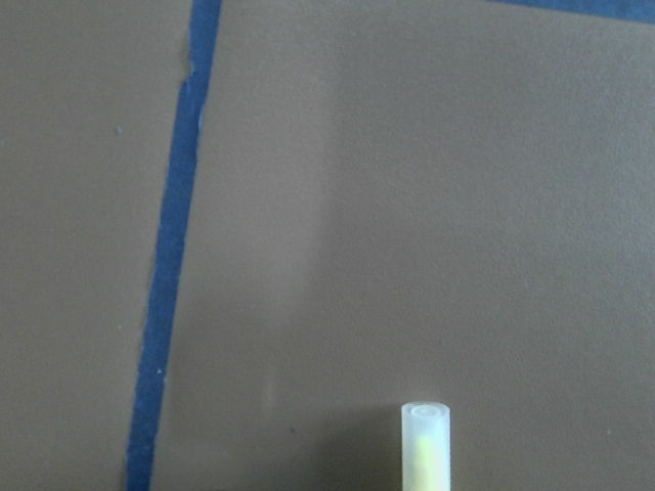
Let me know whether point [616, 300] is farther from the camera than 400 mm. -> No.
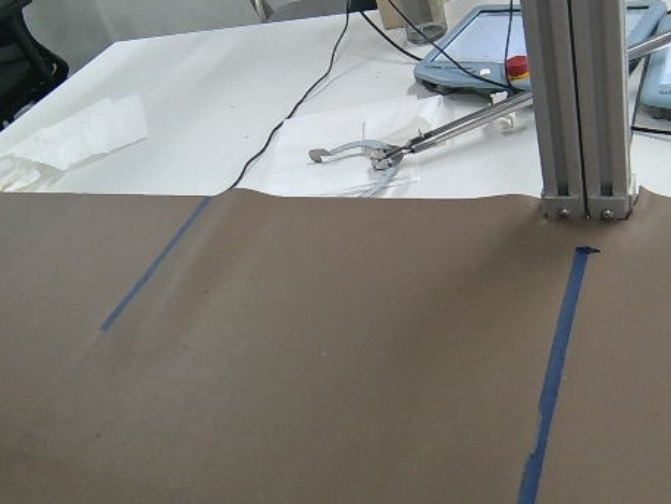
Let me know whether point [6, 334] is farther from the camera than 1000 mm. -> No.
